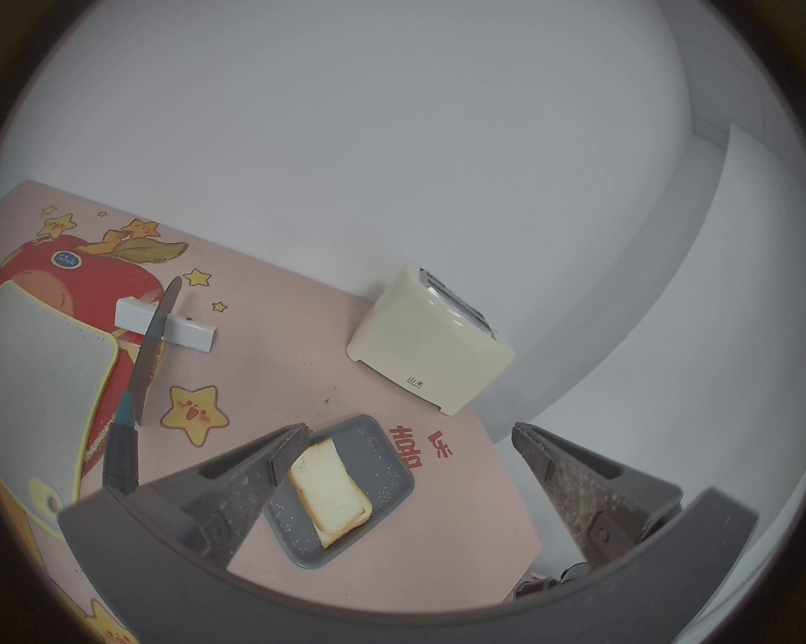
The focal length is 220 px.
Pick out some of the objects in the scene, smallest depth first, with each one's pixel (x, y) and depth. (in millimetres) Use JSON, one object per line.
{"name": "bread slice", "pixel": [333, 501], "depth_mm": 156}
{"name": "gray tray", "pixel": [370, 458], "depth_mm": 223}
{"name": "cream toaster", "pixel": [419, 335], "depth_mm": 308}

